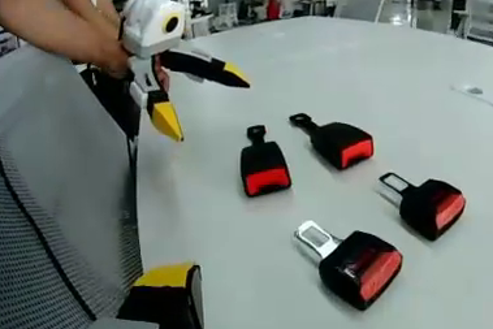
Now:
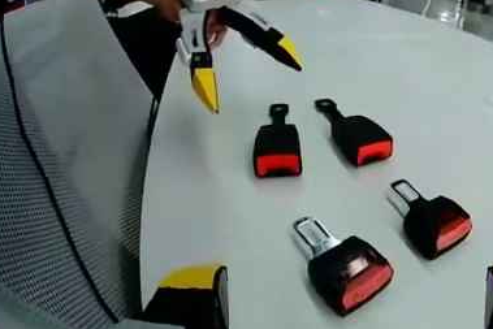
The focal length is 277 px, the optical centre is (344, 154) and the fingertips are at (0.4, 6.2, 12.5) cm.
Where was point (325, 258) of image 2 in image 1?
[333, 257]
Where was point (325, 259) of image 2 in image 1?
[333, 258]
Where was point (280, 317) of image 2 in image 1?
[301, 322]
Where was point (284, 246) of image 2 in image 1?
[289, 254]
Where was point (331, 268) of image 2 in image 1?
[341, 266]
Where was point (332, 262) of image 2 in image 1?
[340, 259]
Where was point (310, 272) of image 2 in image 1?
[321, 274]
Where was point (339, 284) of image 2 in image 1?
[353, 278]
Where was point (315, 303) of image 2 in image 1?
[332, 302]
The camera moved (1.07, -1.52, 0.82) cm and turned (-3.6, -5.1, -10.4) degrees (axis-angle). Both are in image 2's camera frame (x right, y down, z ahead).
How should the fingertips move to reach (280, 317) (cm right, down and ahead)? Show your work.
Match in image 1: (301, 322)
Lens distortion: too large to triangulate
Depth ≈ 17.4 cm
Right of the camera ≈ -4.7 cm
Down from the camera ≈ 12.0 cm
Offset = (right, down, depth) - fingertips = (-4.7, 12.0, 17.4) - (0.4, 6.2, 12.5) = (-5.1, 5.8, 4.9) cm
Would the fingertips close on that exact spot? no
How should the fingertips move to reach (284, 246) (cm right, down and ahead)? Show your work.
Match in image 1: (289, 254)
Lens distortion: small
Corrected for the turn = (289, 254) rotated by (3.6, 5.1, 10.4) degrees = (300, 225)
Disparity in y = 225 - 246 = -21 px
Pixels from centre = 225 - 154 = 71 px
Depth = (focal length * move down - pixels from centre * move ahead) / disparity = (277 * (-1.52) - 71 * 0.82) / (-21) = (-421.04 - 58.22) / (-21) = -479.26 / (-21) = 22.8 cm
Right of the camera ≈ -5.2 cm
Down from the camera ≈ 8.0 cm
Offset = (right, down, depth) - fingertips = (-5.2, 8.0, 22.8) - (0.4, 6.2, 12.5) = (-5.6, 1.8, 10.3) cm
Would the fingertips close on that exact spot? no
